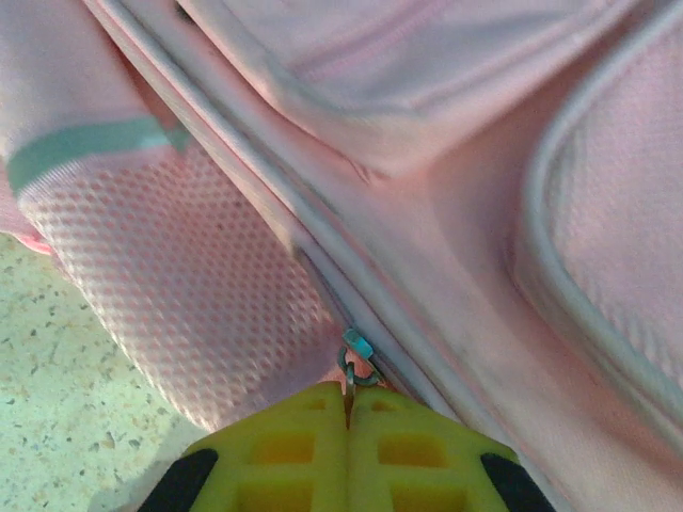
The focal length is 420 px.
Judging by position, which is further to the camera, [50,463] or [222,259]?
[50,463]

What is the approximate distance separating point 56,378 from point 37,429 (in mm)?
19

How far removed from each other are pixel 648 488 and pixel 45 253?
21.1 cm

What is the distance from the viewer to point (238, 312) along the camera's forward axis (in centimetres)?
10.8

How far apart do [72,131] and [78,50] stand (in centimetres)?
2.4

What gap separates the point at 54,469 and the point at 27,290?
0.07 metres

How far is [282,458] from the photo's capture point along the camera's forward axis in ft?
0.23

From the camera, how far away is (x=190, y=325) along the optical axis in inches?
4.04

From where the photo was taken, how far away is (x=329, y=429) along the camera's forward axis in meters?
0.07

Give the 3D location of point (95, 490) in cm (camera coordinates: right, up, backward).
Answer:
(-9.0, -8.6, -15.1)

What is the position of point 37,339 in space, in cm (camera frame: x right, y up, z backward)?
(-11.8, -3.3, -15.9)

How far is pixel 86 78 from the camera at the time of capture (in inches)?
4.35

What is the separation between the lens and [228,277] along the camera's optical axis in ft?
0.36

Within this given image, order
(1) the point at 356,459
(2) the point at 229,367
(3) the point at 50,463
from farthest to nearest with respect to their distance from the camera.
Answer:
(3) the point at 50,463, (2) the point at 229,367, (1) the point at 356,459

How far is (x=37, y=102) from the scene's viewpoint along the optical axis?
0.11 m

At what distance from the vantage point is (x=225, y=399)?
0.330 feet

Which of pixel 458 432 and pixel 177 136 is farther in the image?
pixel 177 136
